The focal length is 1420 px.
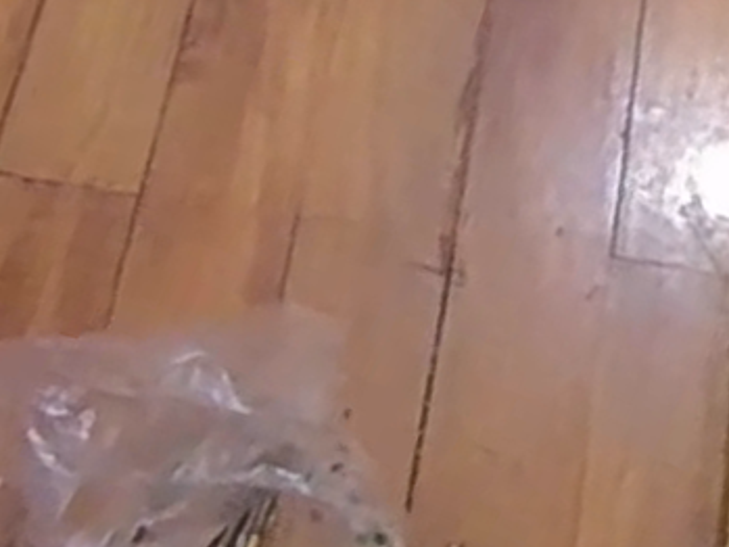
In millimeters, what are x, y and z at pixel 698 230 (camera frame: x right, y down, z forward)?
(188, -24, 796)

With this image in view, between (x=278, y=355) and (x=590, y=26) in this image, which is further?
(x=590, y=26)

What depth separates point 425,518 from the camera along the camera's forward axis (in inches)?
28.59

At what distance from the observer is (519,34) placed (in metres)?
0.851

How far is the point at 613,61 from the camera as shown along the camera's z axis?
2.755 feet

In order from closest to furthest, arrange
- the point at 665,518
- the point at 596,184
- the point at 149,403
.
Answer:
the point at 149,403 → the point at 665,518 → the point at 596,184

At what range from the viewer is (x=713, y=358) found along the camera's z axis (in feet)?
2.504

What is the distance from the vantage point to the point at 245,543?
28.25 inches

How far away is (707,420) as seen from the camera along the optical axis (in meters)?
0.746

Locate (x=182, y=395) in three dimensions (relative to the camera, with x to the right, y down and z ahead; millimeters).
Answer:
(-79, 53, 624)

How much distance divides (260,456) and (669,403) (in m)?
0.244

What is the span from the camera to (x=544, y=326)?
30.51 inches

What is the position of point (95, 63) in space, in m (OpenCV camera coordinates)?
(-0.155, -0.121, 0.850)

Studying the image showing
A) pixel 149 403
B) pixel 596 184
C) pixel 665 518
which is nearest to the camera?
pixel 149 403

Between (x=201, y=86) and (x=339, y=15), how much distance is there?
0.093m

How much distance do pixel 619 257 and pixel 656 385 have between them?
7.7cm

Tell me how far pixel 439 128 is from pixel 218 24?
0.482ft

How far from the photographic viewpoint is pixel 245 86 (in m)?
0.838

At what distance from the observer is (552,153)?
81.7 centimetres

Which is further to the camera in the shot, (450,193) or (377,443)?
(450,193)

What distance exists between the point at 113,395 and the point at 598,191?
1.042 ft

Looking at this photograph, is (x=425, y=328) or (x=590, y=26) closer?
(x=425, y=328)
